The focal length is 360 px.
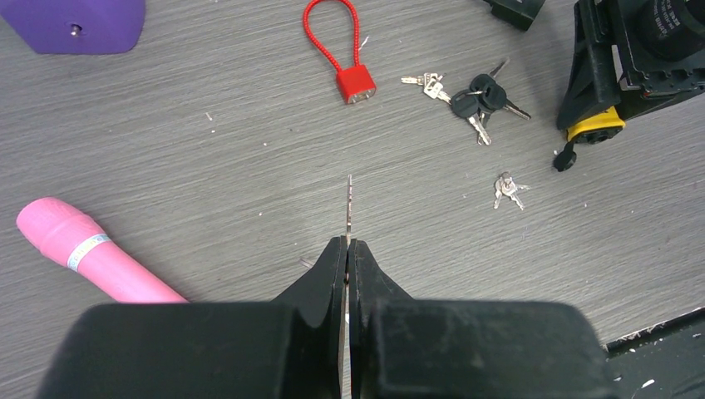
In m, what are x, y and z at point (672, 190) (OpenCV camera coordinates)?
(0.338, -0.010, 0.375)

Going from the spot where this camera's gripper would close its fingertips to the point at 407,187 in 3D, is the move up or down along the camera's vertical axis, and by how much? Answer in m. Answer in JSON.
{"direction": "up", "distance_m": 0.031}

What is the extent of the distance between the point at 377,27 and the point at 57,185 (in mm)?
371

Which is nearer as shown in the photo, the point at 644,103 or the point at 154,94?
the point at 644,103

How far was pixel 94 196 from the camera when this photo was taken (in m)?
0.35

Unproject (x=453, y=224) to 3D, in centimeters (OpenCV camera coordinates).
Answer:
(10.0, 2.4, 35.7)

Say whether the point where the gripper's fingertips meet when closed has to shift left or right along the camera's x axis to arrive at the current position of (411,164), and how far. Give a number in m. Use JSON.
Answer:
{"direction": "right", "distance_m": 0.064}

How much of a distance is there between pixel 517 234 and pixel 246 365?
371 mm

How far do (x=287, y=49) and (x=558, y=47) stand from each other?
31.1 cm

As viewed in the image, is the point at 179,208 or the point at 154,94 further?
the point at 154,94

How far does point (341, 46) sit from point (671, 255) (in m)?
0.41

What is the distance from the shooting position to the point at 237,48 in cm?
39.4

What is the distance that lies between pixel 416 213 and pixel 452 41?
0.676 ft

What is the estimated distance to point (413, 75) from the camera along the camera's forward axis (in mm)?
395

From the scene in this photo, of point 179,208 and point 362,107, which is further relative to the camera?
point 362,107

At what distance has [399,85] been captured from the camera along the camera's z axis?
1.284 feet

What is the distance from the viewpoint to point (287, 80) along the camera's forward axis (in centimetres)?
38.7

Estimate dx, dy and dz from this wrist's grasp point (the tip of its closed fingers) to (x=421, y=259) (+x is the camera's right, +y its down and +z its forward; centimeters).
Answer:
(7.0, 3.9, 19.8)

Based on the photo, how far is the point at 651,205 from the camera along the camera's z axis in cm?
37.0

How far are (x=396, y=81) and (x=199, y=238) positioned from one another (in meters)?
0.26

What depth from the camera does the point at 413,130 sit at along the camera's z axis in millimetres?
380

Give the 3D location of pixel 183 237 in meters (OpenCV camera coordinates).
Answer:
(-0.162, 0.035, 0.343)

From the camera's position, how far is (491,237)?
35.6 centimetres

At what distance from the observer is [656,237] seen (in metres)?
0.36

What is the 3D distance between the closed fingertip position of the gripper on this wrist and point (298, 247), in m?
0.20
